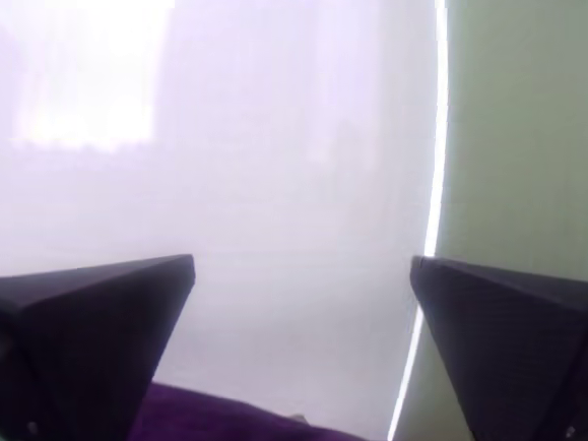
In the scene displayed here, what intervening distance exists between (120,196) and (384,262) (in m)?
0.461

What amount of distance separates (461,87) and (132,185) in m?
0.604

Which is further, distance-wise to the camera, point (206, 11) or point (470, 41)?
point (470, 41)

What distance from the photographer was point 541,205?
0.454m

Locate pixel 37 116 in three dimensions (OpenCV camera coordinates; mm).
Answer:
(-373, -135, 386)

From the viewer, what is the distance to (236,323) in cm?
54.5

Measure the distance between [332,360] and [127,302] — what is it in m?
0.616

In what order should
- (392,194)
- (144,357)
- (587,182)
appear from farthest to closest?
(392,194) > (587,182) > (144,357)

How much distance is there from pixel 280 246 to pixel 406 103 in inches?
13.40

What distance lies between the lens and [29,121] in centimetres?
38.3

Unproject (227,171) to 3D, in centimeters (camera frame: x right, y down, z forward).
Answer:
(-9.7, -7.1, 50.1)

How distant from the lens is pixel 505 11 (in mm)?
451

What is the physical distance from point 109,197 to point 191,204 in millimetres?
123

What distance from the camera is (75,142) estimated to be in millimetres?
416

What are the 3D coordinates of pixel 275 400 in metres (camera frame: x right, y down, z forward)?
(-0.036, 0.342, 0.595)

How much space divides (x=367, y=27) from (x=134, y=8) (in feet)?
1.283

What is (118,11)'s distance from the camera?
15.62 inches

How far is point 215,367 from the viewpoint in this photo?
1.784 ft

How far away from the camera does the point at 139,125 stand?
1.457 feet

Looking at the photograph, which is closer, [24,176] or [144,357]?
[144,357]

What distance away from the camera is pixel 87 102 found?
0.411m

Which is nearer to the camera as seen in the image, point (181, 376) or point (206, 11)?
point (206, 11)

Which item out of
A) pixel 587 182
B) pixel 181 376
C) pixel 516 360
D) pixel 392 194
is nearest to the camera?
pixel 516 360
